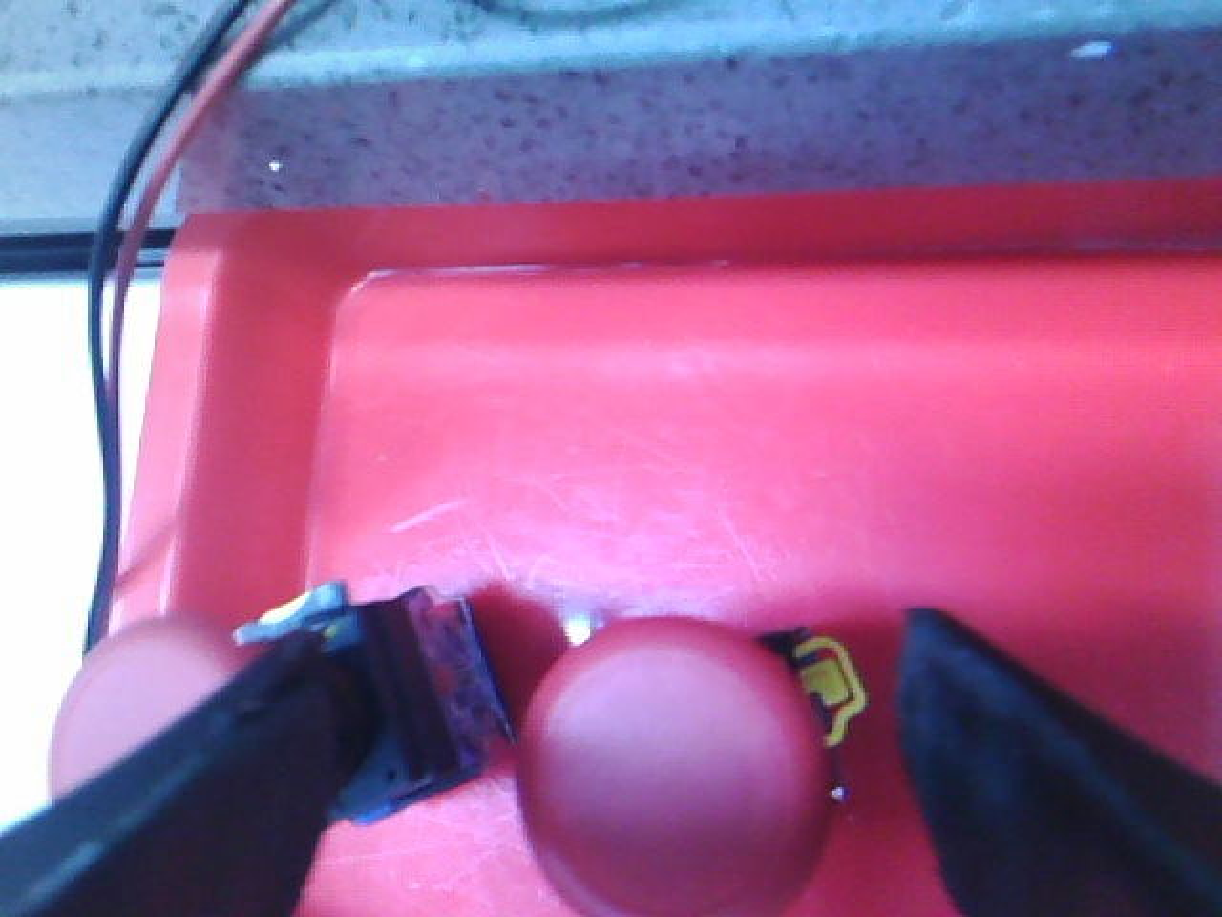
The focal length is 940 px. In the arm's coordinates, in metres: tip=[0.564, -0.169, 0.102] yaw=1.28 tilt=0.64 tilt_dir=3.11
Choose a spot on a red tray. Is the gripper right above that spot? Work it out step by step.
Red tray: pixel (757, 434)
Going straight down, the gripper lands at: (628, 694)
Offset right in the picture ≈ 0.014 m
Offset up in the picture ≈ 0.050 m
Picture right, in the arm's axes = (cos(yaw), sin(yaw)) = (cos(1.28), sin(1.28)) = (0.287, 0.958)
Picture up, in the arm's axes = (-sin(yaw), cos(yaw)) = (-0.958, 0.287)
Move = offset right * picture right + offset up * picture up = 0.014 * (0.287, 0.958) + 0.050 * (-0.958, 0.287) = (-0.044, 0.028) m
Target = tip + move = (0.564, -0.169) + (-0.044, 0.028) = (0.520, -0.141) m
Distance to move = sqrt((-0.044)^2 + 0.028^2) = 0.052 m
Lined up (within 0.02 m)? 0.052 >= 0.02, so no
